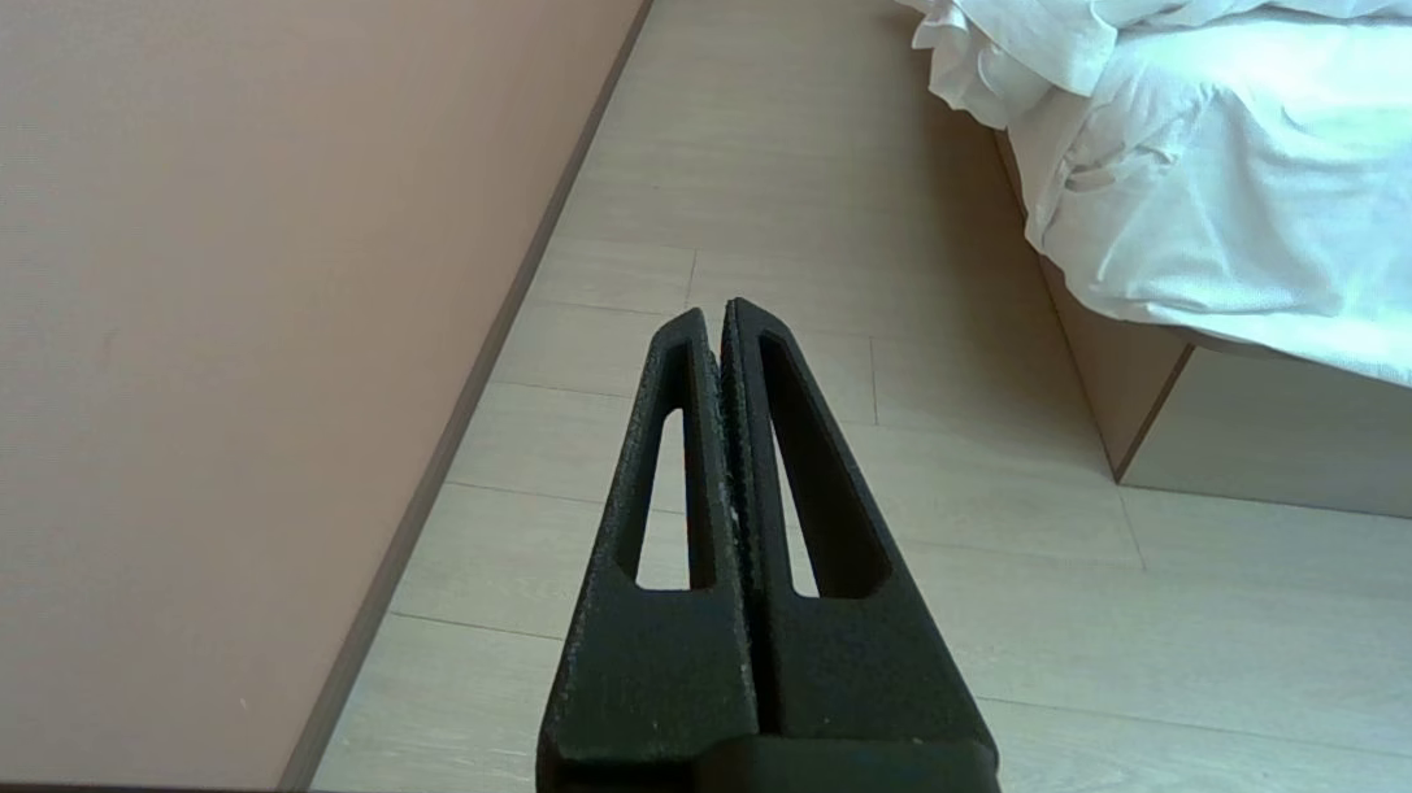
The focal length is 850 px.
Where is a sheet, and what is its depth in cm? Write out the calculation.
Location: (1248, 181)
Opposite edges: (1240, 17), (1240, 339)
Apparent span = 339 - 17 = 322 px
Actual span ≈ 30.5 cm
Distance from the camera = focal length · actual span / apparent span = 850 · 30.5 / 322 = 80.5 cm
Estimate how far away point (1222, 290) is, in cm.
83.7
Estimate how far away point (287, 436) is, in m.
0.707
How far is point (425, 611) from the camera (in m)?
0.954
